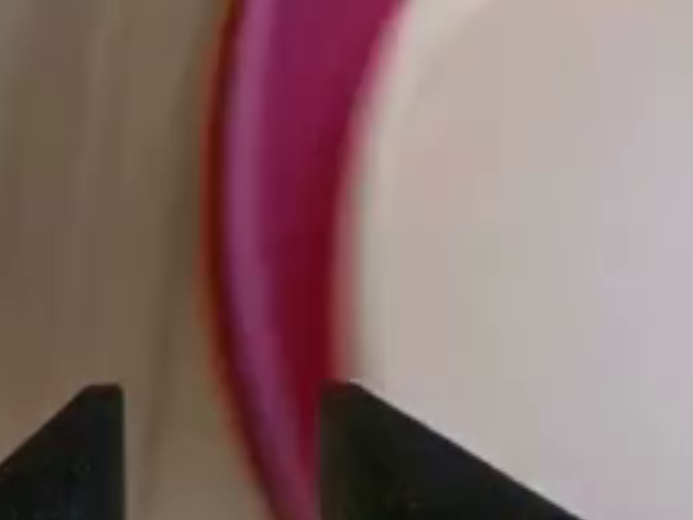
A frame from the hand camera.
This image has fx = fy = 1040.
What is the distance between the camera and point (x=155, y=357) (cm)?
Along the camera's viewing axis, point (x=155, y=357) is 21.4 centimetres out.
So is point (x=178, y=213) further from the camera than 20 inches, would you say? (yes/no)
no
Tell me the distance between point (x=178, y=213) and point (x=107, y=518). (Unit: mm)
A straight line from point (x=178, y=213) to point (x=107, y=518) would be 138 millimetres long.
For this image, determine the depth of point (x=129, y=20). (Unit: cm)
The distance between the lens and point (x=129, y=20) is 20.8 centimetres.
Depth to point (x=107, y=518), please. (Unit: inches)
The estimated depth of point (x=107, y=518) from the camera is 3.2 inches.
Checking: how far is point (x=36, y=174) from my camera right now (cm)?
Measured from the camera, point (x=36, y=174) is 19.9 centimetres away.
